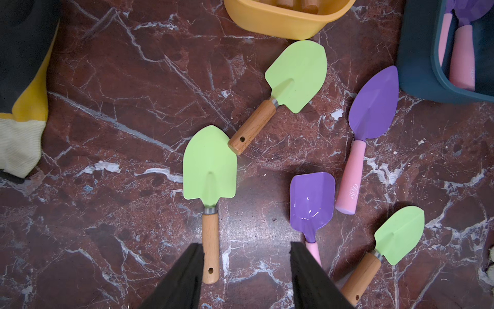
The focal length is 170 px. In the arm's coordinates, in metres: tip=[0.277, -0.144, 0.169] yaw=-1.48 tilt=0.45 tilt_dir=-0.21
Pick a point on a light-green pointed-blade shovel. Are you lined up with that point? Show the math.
Light-green pointed-blade shovel: pixel (210, 160)
Going straight down, the gripper lands at: (230, 187)
Error right in the image ≈ -0.029 m
Error up in the image ≈ 0.037 m
Image right, in the arm's axes = (cos(yaw), sin(yaw)) = (cos(-1.48), sin(-1.48)) = (0.091, -0.996)
Image up, in the arm's axes = (-sin(yaw), cos(yaw)) = (0.996, 0.091)
Move = error right · image right + error up · image up = -0.029 · (0.091, -0.996) + 0.037 · (0.996, 0.091) = (0.034, 0.032) m
Target = tip + move = (0.277, -0.144) + (0.034, 0.032) = (0.311, -0.112) m
Length of the move = √(0.034² + 0.032²) = 0.047 m
Lined up (within 0.02 m)? 0.047 ≥ 0.02, so no
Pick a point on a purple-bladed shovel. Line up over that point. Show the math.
Purple-bladed shovel: pixel (373, 110)
Going straight down, the gripper lands at: (230, 187)
Error right in the image ≈ 0.221 m
Error up in the image ≈ 0.106 m
Image right, in the arm's axes = (cos(yaw), sin(yaw)) = (cos(-1.48), sin(-1.48)) = (0.091, -0.996)
Image up, in the arm's axes = (-sin(yaw), cos(yaw)) = (0.996, 0.091)
Move = error right · image right + error up · image up = 0.221 · (0.091, -0.996) + 0.106 · (0.996, 0.091) = (0.126, -0.210) m
Target = tip + move = (0.277, -0.144) + (0.126, -0.210) = (0.403, -0.354) m
Length of the move = √(0.126² + (-0.210)²) = 0.245 m
Lined up to begin with (within 0.02 m)? 0.245 ≥ 0.02, so no
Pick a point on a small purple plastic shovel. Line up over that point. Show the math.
Small purple plastic shovel: pixel (311, 187)
Going straight down, the gripper lands at: (230, 187)
Error right in the image ≈ 0.114 m
Error up in the image ≈ 0.000 m
Image right, in the arm's axes = (cos(yaw), sin(yaw)) = (cos(-1.48), sin(-1.48)) = (0.091, -0.996)
Image up, in the arm's axes = (-sin(yaw), cos(yaw)) = (0.996, 0.091)
Move = error right · image right + error up · image up = 0.114 · (0.091, -0.996) + 0.000 · (0.996, 0.091) = (0.010, -0.114) m
Target = tip + move = (0.277, -0.144) + (0.010, -0.114) = (0.287, -0.258) m
Length of the move = √(0.010² + (-0.114)²) = 0.114 m
Lined up to begin with (within 0.02 m)? 0.114 ≥ 0.02, so no
